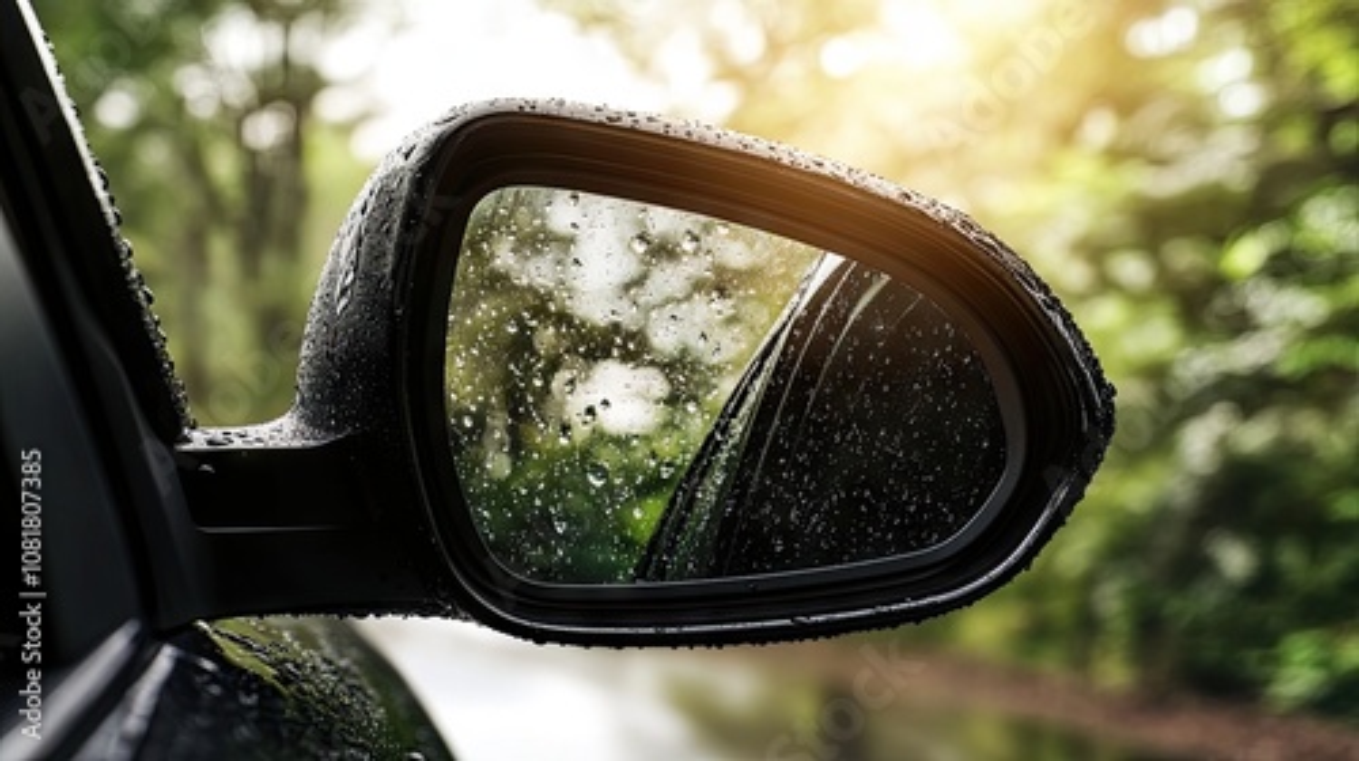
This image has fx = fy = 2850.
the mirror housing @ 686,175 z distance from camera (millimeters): 822
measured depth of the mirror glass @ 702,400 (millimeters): 882
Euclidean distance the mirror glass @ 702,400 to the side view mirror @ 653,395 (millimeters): 27
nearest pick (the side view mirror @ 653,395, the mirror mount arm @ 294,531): mirror mount arm
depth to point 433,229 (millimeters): 751
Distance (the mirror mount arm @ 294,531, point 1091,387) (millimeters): 264
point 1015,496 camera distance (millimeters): 883
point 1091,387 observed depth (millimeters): 855
